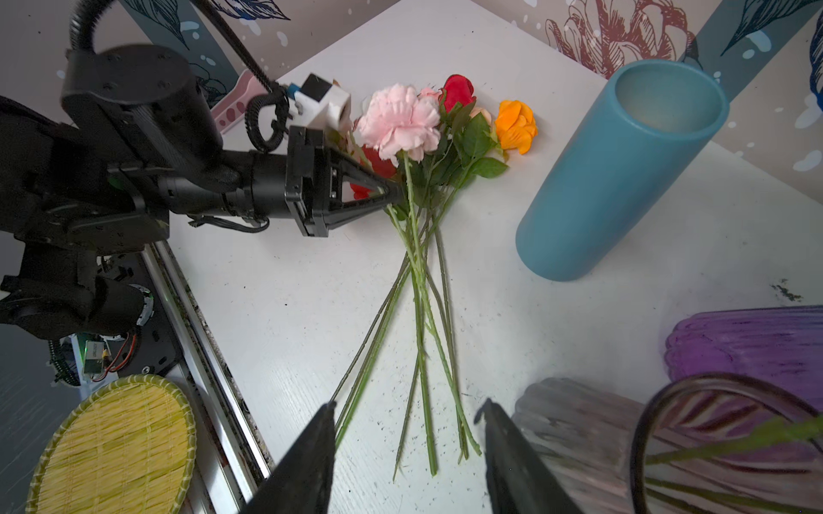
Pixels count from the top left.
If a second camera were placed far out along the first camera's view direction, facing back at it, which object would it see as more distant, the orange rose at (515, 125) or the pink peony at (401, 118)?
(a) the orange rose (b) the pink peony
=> (b) the pink peony
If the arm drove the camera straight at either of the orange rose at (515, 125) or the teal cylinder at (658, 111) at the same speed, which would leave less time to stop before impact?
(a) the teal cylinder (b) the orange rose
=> (a) the teal cylinder
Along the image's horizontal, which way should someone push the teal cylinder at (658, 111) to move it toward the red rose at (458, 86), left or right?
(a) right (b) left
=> (b) left
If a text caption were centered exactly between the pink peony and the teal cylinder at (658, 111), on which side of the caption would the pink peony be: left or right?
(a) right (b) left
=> (b) left
